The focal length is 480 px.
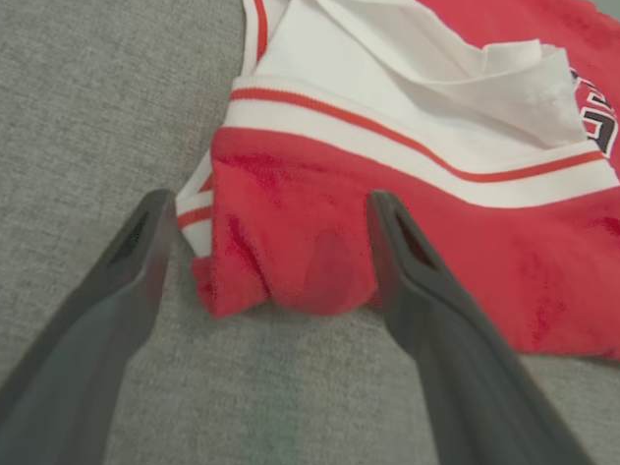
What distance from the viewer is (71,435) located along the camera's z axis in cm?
6.4

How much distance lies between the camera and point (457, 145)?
0.175m

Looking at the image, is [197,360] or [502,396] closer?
[502,396]

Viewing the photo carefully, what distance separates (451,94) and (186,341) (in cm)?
12.6

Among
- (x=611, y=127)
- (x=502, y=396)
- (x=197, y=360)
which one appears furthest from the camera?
(x=611, y=127)

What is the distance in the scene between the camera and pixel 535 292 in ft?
0.554

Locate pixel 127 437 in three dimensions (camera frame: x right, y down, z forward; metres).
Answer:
(-0.038, 0.043, 0.101)

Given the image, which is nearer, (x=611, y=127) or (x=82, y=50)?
(x=82, y=50)

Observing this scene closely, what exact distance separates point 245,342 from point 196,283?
0.019 meters

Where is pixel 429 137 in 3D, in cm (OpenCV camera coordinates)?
(4.2, -3.3, 16.9)

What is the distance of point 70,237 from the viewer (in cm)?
10.7

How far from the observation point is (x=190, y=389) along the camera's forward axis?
0.360 ft

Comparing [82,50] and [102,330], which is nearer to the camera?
[102,330]

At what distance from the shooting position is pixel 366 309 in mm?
140

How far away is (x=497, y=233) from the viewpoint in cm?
16.8

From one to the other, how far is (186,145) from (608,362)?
16.1cm

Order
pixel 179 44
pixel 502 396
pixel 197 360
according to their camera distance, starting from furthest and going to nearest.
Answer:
pixel 179 44
pixel 197 360
pixel 502 396

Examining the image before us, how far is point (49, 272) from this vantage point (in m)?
0.102

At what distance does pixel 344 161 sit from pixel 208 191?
39 mm

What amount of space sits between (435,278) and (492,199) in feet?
0.320

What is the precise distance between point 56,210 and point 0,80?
39 mm

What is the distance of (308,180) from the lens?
13.1cm

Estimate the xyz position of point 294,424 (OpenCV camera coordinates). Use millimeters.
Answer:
(-4, 45, 119)
